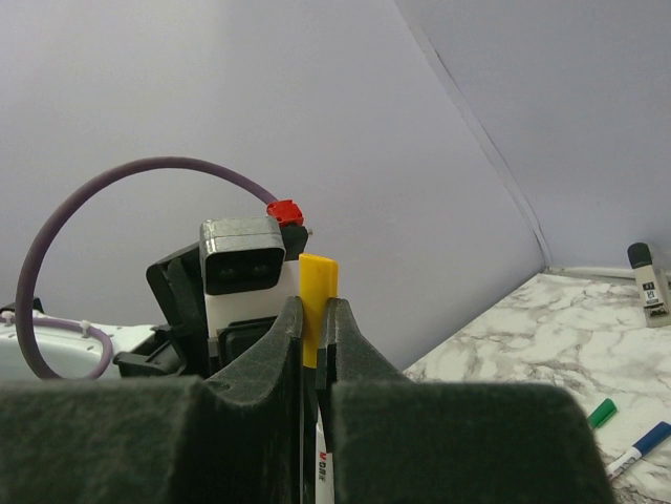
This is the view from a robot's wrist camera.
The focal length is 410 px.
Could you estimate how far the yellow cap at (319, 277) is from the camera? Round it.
13 cm
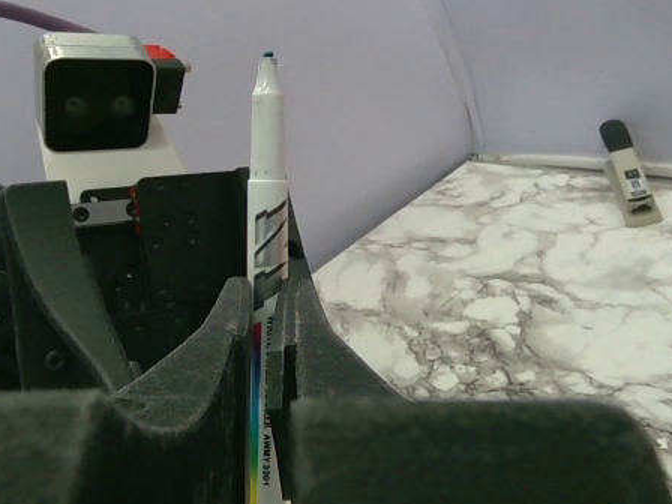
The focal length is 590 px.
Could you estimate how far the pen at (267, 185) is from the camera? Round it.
14 cm
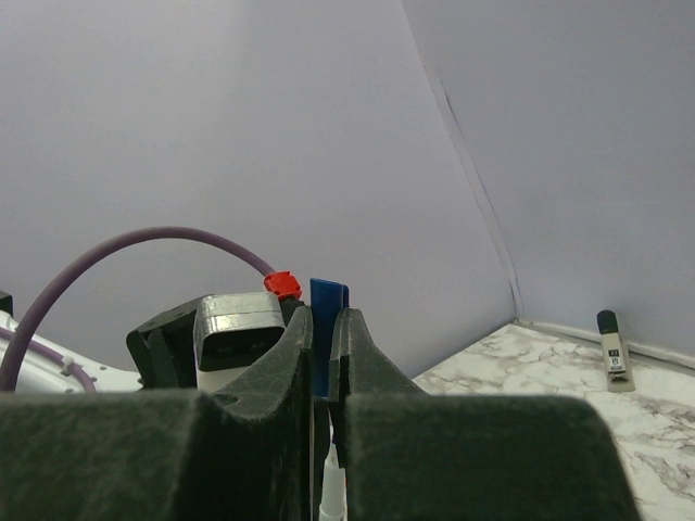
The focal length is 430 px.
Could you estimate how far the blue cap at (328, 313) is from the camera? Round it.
14 cm
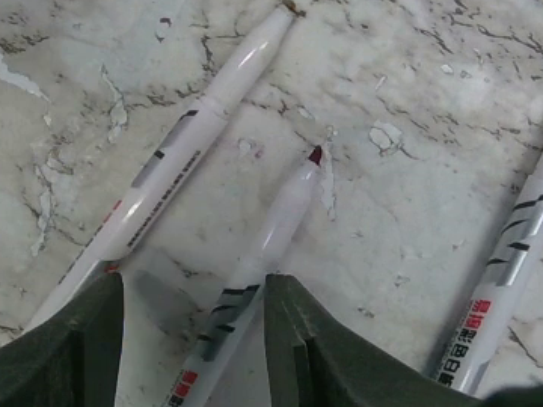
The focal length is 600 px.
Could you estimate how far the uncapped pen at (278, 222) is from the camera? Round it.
15 cm
